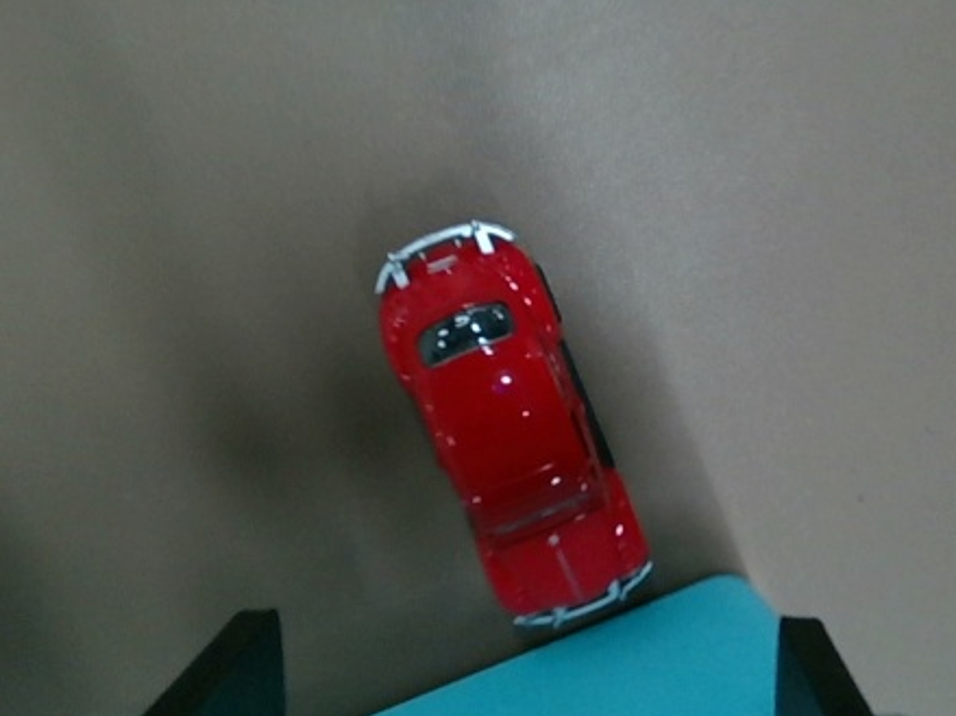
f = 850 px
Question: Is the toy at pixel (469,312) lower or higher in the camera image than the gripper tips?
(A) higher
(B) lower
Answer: (A)

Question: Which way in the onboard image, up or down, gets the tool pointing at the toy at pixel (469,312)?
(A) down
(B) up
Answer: (B)

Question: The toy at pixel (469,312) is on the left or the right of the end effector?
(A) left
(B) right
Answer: (A)

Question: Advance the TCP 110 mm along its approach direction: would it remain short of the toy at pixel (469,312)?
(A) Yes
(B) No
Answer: (B)

